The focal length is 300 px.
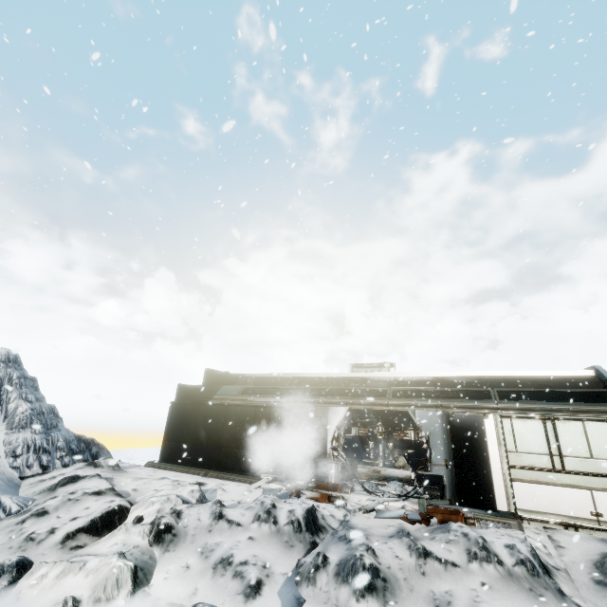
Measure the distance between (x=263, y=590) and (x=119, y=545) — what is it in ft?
11.4

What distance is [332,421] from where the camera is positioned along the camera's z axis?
11.4 m

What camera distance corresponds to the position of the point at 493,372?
1277 centimetres

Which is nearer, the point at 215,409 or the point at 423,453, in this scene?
the point at 215,409

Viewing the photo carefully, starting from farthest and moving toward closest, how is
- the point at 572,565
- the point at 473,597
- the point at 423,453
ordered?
the point at 423,453 > the point at 572,565 > the point at 473,597

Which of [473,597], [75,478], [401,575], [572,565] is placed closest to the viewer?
[473,597]

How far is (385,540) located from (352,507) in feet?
8.48

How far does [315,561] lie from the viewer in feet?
20.8

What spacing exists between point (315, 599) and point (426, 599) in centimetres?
203

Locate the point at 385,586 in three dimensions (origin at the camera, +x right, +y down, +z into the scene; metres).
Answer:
(1.55, 5.34, 5.73)

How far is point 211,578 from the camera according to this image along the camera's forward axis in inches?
245

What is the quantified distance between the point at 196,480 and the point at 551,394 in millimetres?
15538

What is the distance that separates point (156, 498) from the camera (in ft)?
28.0

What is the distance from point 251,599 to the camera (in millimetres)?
5629

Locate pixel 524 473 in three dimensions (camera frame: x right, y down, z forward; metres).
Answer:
(6.52, 5.01, 8.93)

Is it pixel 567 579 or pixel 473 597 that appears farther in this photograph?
pixel 567 579

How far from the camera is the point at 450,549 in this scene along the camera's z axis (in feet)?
21.2

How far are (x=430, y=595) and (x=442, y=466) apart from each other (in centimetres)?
458

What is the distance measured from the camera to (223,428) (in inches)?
539

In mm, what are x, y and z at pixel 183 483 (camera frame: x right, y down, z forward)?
(-4299, 6440, 10875)

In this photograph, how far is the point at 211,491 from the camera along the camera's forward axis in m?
10.6

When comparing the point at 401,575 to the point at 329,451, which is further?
the point at 329,451

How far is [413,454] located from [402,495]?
8.88 m
